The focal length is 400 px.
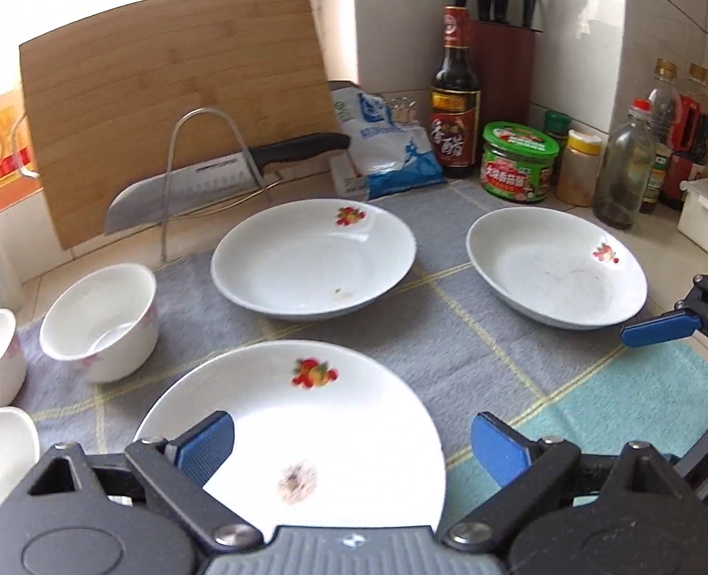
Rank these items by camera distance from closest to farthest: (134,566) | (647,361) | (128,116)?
1. (134,566)
2. (647,361)
3. (128,116)

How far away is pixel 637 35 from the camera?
0.356 meters

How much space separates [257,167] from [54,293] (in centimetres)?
30.7

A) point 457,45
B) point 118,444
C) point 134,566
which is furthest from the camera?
point 457,45

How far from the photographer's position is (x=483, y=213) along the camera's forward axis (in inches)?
18.46

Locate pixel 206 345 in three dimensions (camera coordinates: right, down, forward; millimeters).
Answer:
(-127, 49, 327)

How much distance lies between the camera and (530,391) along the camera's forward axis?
0.271m

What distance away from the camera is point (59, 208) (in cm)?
35.2

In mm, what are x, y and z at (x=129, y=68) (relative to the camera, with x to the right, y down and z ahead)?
(-247, -249, 347)

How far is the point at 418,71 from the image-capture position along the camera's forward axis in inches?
21.76

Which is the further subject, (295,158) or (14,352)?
(295,158)

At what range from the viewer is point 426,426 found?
21.5 cm

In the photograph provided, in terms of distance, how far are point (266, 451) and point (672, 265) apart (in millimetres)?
503

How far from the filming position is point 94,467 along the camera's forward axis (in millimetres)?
76

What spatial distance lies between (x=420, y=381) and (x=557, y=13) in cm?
55.4

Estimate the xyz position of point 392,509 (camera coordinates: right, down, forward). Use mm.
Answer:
(21, 120, 194)

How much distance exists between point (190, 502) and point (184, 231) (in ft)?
1.526

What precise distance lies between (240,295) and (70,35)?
37.0cm

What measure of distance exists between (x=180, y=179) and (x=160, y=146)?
0.153 feet

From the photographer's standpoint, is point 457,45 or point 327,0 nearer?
point 457,45

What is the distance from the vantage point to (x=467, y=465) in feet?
0.752

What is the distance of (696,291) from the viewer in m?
0.187

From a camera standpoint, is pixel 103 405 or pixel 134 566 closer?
pixel 134 566
